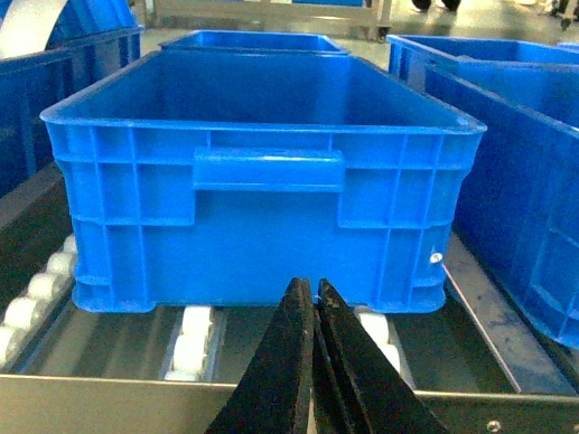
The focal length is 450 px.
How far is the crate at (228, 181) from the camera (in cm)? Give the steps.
Real size ≈ 28.9 cm
Edges: (66, 181), (460, 181)
Size in pixels = 460 - 66 = 394 px
Distance from the camera = focal length * real size / size in pixels = 450 * 28.9 / 394 = 33.0 cm
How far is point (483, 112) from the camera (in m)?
0.470
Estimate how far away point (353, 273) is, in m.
0.364
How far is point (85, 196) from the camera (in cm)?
32.6
